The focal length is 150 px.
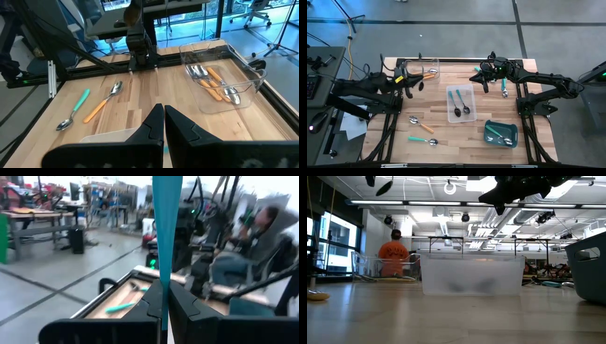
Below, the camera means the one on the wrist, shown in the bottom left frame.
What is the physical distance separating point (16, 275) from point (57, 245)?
5.347 feet

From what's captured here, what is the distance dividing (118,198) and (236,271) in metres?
4.707

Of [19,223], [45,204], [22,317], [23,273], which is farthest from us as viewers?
[45,204]

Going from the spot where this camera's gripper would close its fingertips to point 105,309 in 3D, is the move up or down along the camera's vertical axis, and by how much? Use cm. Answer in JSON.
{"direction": "down", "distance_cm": 17.1}

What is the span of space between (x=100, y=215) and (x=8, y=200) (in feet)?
8.849

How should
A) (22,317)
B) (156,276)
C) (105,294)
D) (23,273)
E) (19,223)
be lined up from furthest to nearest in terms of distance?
(19,223)
(23,273)
(22,317)
(156,276)
(105,294)

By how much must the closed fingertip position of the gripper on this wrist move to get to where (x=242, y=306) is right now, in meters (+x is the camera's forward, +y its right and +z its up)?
(0.503, 0.365, -0.166)

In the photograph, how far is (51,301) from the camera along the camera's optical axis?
1.878m

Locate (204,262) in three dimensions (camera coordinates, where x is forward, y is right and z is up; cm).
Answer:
(68.8, 24.5, -0.4)

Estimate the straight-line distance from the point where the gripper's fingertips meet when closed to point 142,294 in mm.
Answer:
627

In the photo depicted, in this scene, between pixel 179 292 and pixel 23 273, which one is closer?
pixel 179 292

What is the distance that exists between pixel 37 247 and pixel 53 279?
1.789 metres

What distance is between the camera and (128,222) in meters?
5.525

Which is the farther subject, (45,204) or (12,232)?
(45,204)

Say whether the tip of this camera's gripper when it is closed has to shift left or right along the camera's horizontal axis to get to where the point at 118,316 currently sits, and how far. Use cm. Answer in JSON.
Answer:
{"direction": "left", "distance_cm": 12.8}

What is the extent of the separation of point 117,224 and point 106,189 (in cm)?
121.8

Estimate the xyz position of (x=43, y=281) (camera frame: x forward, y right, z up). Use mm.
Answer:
(2274, -1628, -311)

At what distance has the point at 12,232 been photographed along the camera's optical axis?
2.735 m

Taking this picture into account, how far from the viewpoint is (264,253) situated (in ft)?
5.231

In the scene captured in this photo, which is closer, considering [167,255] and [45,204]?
[167,255]

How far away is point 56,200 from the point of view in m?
3.824

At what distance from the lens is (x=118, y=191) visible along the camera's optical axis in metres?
5.165

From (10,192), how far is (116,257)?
242.2 centimetres

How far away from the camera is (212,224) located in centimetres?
65.5

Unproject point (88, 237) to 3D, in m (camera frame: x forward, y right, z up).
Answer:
(4.552, -1.854, 0.706)

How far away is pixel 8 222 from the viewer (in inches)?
104.87

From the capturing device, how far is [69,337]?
0.117 feet
